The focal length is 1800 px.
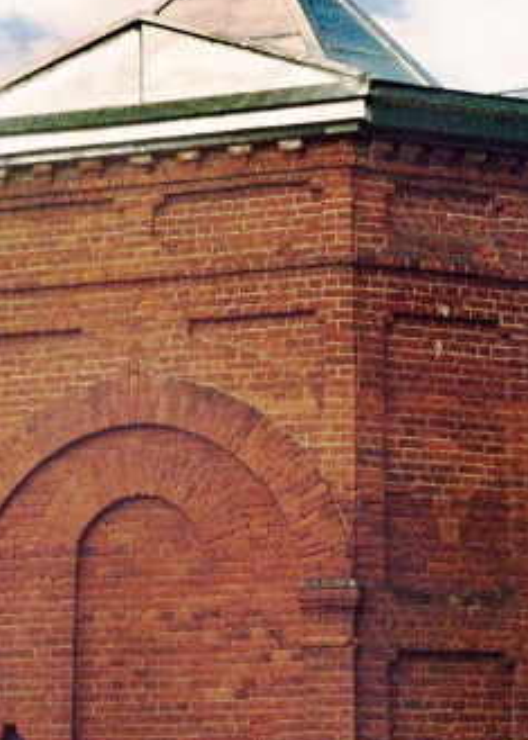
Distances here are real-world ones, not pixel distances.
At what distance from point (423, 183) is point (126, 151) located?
7.54ft

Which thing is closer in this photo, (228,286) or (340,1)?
(228,286)

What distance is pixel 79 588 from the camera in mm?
13618

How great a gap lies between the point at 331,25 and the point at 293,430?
13.7ft

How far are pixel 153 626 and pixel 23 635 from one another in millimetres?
1016

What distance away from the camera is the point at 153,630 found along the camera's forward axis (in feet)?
43.9

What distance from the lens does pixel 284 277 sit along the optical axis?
13.4 meters

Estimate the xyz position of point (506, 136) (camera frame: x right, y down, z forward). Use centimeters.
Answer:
(187, -180, 1376)

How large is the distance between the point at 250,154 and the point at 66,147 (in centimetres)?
148

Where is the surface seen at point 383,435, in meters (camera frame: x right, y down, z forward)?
(0.87, 0.47, 13.20)

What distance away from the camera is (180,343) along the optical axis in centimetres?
1358

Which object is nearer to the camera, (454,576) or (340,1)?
(454,576)

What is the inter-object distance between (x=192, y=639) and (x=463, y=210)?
383 cm

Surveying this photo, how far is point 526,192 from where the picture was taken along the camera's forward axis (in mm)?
13933

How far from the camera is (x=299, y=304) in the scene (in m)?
13.3

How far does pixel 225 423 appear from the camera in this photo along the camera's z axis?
13363 mm

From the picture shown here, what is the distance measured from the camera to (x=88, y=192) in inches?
550

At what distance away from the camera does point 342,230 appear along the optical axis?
13.3m

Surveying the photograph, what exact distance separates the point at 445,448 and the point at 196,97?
10.7 ft

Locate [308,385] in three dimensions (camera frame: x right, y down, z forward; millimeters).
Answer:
(330, 113, 13207)
